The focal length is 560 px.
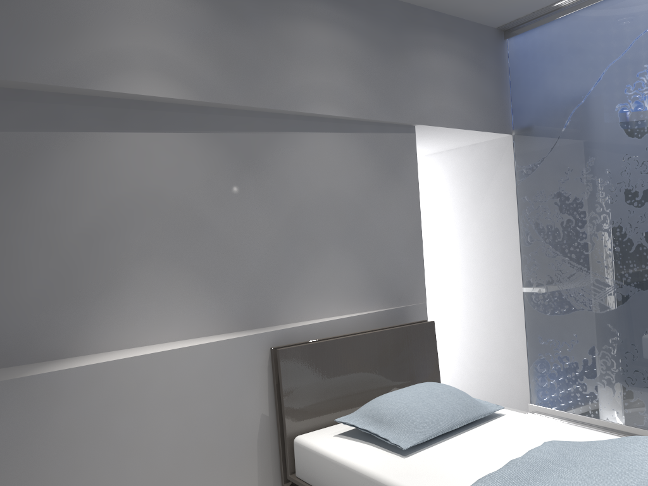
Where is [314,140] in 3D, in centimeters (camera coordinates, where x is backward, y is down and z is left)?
(-305, -56, 5)

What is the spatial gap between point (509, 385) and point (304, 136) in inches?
97.9

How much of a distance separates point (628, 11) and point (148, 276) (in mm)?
3095

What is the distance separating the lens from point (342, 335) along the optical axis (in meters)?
2.92

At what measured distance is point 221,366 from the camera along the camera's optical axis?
2.51 meters

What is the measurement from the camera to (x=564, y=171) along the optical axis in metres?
3.69

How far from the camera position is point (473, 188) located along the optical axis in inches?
171

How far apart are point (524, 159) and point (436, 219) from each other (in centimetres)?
97

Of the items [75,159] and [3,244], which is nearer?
[3,244]

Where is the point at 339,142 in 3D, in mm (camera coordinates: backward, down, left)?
(-3148, -563, -87)

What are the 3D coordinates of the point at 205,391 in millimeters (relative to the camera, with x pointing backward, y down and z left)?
(-2456, 649, 516)

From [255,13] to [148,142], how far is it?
867 millimetres

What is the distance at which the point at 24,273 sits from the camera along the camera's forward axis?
2232 millimetres

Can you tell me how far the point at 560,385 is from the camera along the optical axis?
3.80 m

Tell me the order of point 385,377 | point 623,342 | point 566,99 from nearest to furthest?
point 385,377 < point 623,342 < point 566,99

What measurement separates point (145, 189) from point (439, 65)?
82.0 inches

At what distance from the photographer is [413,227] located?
11.3ft

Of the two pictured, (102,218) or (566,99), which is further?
(566,99)

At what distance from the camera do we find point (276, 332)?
2718mm

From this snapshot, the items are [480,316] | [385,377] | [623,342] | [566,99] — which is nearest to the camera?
[385,377]

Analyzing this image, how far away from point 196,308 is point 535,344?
2.49 m

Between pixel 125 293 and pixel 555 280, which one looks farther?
pixel 555 280

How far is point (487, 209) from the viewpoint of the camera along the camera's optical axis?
425cm
